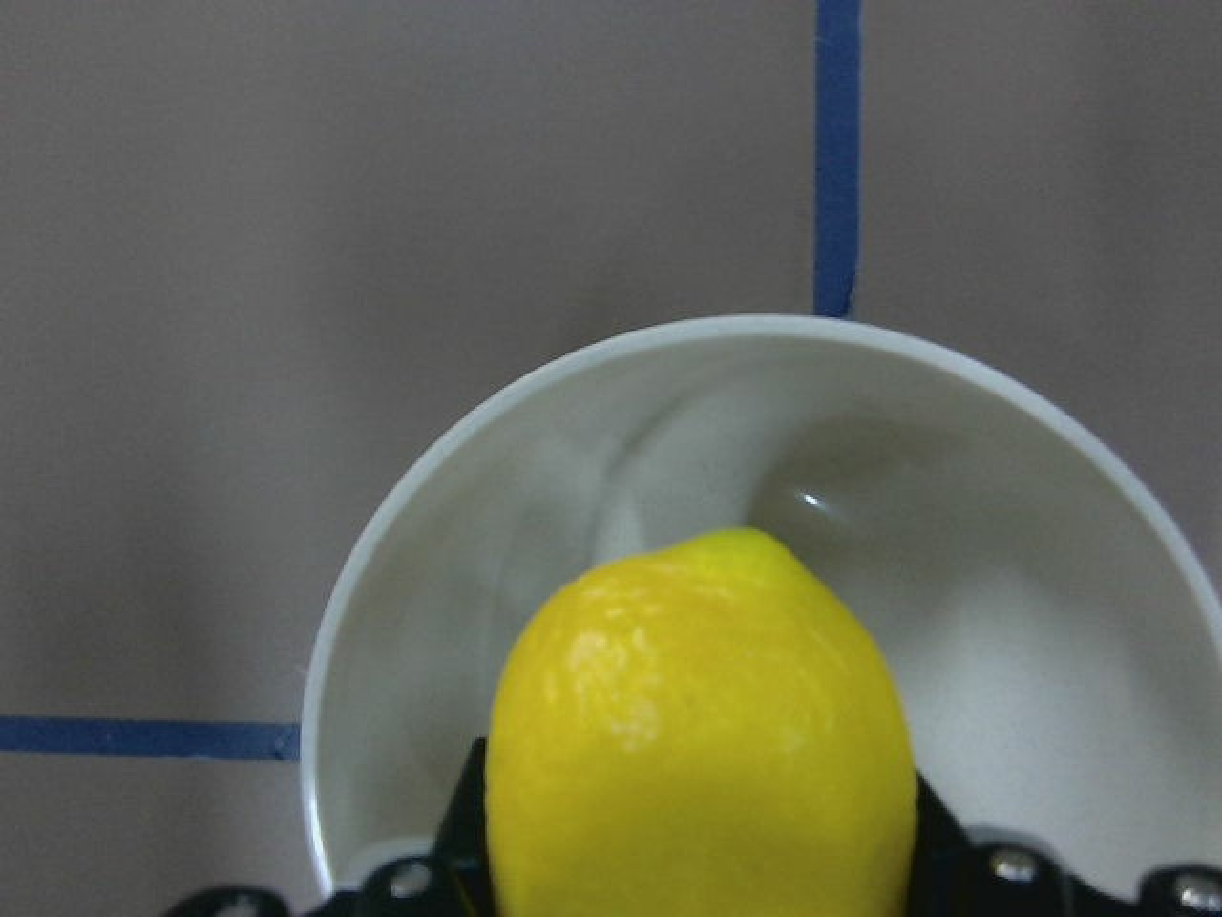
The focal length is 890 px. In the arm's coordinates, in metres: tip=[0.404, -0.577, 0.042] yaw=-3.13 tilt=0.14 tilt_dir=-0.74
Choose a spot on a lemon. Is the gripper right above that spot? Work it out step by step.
Lemon: pixel (701, 755)
Where the gripper would land: (680, 778)
Offset right in the picture ≈ 0.004 m
Offset up in the picture ≈ 0.014 m
Picture right, in the arm's axes = (cos(yaw), sin(yaw)) = (cos(-3.13), sin(-3.13)) = (-1.000, -0.012)
Picture up, in the arm's axes = (-sin(yaw), cos(yaw)) = (0.012, -1.000)
Move = offset right × picture right + offset up × picture up = 0.004 × (-1.000, -0.012) + 0.014 × (0.012, -1.000) = (-0.004, -0.014) m
Goal = tip + move = (0.404, -0.577) + (-0.004, -0.014) = (0.400, -0.591) m
Length of the move = √((-0.004)² + (-0.014)²) = 0.015 m
Lined up (within 0.02 m)? 0.015 < 0.02, so yes
